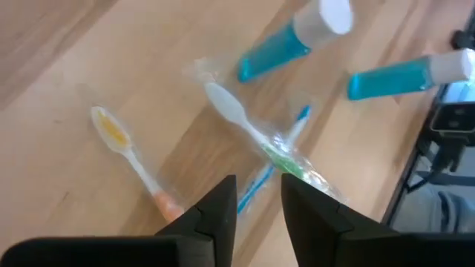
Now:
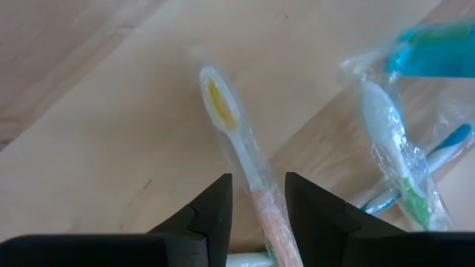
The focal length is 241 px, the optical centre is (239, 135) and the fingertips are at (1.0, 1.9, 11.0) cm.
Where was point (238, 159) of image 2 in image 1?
[134, 169]
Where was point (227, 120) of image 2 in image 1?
[121, 140]
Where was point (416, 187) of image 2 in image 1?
[278, 151]
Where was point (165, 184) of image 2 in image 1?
[82, 192]
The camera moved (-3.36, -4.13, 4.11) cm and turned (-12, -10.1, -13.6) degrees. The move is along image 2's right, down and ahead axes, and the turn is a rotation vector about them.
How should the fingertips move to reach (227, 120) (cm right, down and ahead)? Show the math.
Same point in image 1: (121, 140)
Lens distortion: small
Corrected for the turn = (121, 140) rotated by (12, 10.1, 13.6) degrees = (175, 68)
Parallax in x = 175 - 227 = -52 px
Pixels from centre = 175 - 239 = -64 px
Depth = (focal length * move right - pixels from centre * move ahead) / parallax = (241 * (-3.36) - (-64) * 4.11) / (-52) = (-809.76 - (-263.04)) / (-52) = -546.72 / (-52) = 10.5 cm
Right of the camera = (x - centre x) * depth / focal length = (227 - 239) * 10.5 / 241 = -0.5 cm
Down from the camera = (y - centre y) * depth / focal length = (120 - 135) * 10.5 / 241 = -0.7 cm
From the fingertips = (right, down, depth) - fingertips = (-0.5, -0.7, 10.5) - (1.0, 1.9, 11.0) = (-1.5, -2.6, -0.5) cm
If I closed now, would that point be between the fingertips? no
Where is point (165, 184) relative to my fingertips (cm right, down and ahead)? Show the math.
Same point in image 1: (82, 192)
Lens distortion: small
Corrected for the turn = (82, 192) rotated by (12, 10.1, 13.6) degrees = (136, 108)
Parallax in y = 108 - 184 = -76 px
Pixels from centre = 108 - 135 = -27 px
Depth = (focal length * move down - pixels from centre * move ahead) / parallax = (241 * (-4.13) - (-27) * 4.11) / (-76) = (-995.33 - (-110.97)) / (-76) = -884.36 / (-76) = 11.6 cm
Right of the camera = (x - centre x) * depth / focal length = (165 - 239) * 11.6 / 241 = -3.6 cm
Down from the camera = (y - centre y) * depth / focal length = (184 - 135) * 11.6 / 241 = 2.4 cm
From the fingertips = (right, down, depth) - fingertips = (-3.6, 2.4, 11.6) - (1.0, 1.9, 11.0) = (-4.6, 0.5, 0.6) cm
If I closed now, would that point be between the fingertips? maybe
